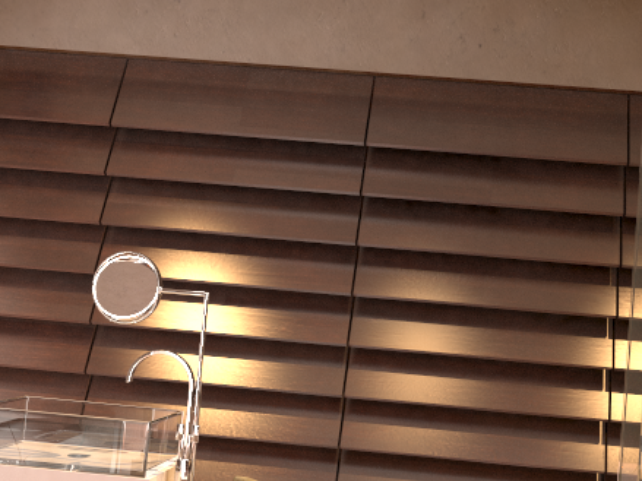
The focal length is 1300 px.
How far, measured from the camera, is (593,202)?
478cm

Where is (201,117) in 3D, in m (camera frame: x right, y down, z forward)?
(-0.46, -0.47, 4.98)

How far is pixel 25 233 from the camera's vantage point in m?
5.08

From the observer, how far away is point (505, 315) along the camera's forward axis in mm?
4865

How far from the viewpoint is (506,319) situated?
15.9ft

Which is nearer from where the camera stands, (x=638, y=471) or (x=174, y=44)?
(x=638, y=471)

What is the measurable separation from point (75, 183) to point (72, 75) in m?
0.43

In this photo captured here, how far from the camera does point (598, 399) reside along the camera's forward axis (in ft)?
15.6

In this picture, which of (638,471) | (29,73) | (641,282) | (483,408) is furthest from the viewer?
(29,73)

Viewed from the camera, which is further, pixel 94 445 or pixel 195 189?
pixel 195 189

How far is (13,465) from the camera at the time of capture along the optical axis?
117 inches

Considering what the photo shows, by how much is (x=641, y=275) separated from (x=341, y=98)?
7.22ft

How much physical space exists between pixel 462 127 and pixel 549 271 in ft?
2.07

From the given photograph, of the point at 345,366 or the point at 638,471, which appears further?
the point at 345,366

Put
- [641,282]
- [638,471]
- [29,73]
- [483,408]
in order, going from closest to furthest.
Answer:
[638,471] < [641,282] < [483,408] < [29,73]

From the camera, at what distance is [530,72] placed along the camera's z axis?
4.89 m

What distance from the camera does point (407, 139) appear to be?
4.87m

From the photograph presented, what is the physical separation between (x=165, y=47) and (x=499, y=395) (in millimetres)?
1849

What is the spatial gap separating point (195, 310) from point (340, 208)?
0.67m

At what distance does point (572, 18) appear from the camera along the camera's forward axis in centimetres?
488

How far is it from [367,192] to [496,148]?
20.0 inches

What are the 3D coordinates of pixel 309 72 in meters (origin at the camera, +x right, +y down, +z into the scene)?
(-0.04, -0.66, 5.07)

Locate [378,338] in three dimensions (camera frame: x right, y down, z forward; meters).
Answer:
(0.21, 0.36, 4.84)
